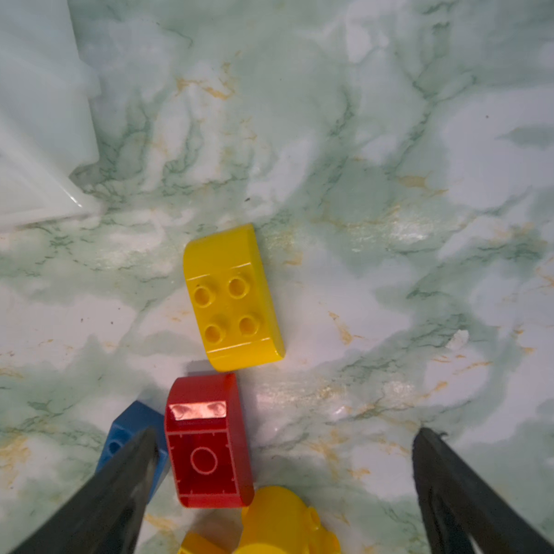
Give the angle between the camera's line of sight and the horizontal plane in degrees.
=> 77 deg
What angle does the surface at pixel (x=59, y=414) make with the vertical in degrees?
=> 90 deg
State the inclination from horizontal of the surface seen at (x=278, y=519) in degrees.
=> 89 deg
